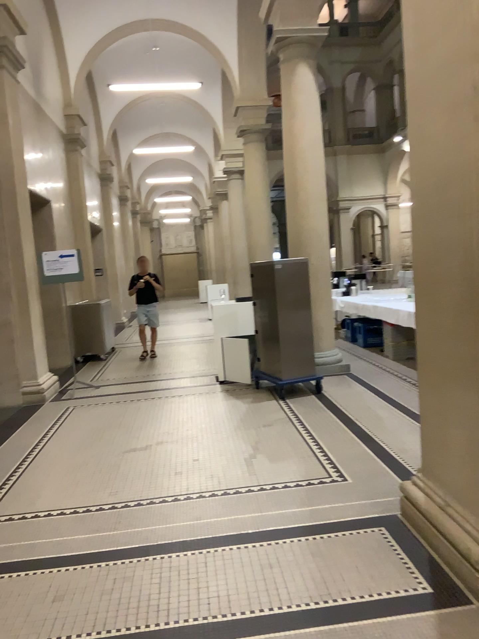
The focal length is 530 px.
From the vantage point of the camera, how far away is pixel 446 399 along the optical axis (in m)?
2.48

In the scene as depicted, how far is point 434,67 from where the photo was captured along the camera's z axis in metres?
2.40

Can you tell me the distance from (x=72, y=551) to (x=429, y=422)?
198 centimetres

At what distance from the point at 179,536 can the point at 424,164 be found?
2295mm

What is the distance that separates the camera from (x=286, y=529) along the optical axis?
2.89 m

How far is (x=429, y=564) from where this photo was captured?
2475 mm

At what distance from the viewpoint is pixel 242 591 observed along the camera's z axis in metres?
2.36

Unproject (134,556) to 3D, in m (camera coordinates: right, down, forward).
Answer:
(-0.54, 1.23, 2.73)

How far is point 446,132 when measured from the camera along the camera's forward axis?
2.29 meters

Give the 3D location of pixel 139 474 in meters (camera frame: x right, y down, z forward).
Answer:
(-0.73, 1.13, 3.83)

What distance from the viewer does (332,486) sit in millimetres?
3379

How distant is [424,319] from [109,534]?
6.79 ft

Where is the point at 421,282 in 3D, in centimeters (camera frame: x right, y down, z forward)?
(91, -18, 268)

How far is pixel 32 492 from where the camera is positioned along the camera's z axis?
12.1ft

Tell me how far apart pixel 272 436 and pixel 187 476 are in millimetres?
986

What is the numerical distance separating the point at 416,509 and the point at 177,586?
49.3 inches

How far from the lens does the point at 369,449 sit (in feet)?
13.1
